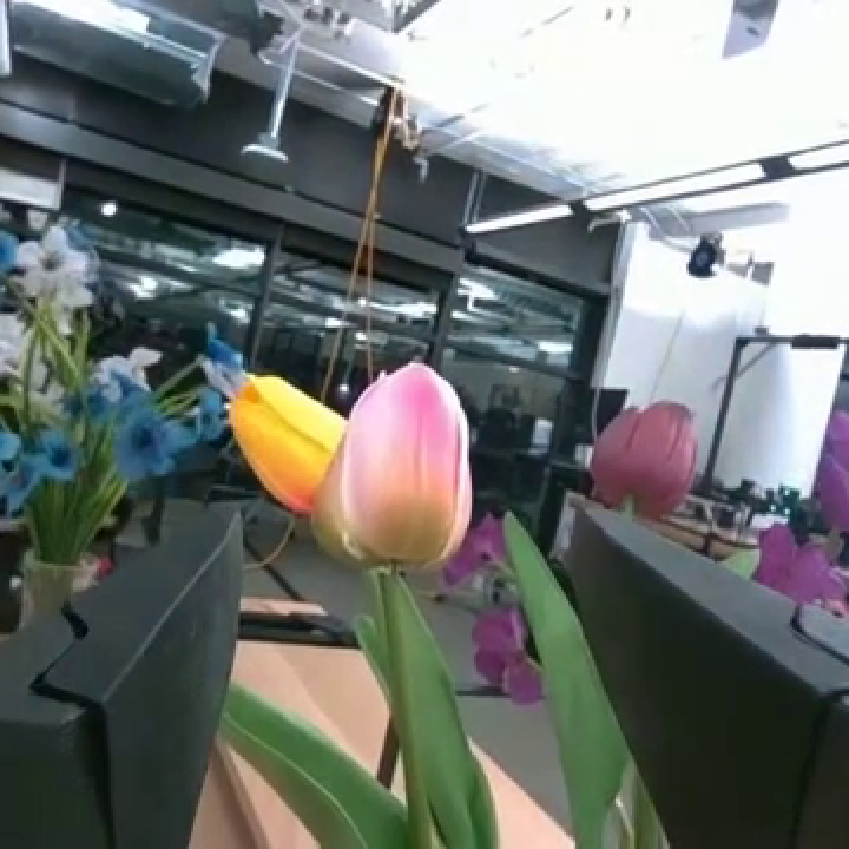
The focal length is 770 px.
Since the orange-yellow tulip seen at (x=288, y=428) won't move, the vase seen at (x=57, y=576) must go to the right in the image to meet it.
Horizontal move in the image needed to bring the pink tulip seen at (x=392, y=508) to the vase: left.
the vase is the destination; in depth from the camera, the pink tulip seen at (x=392, y=508) goes farther
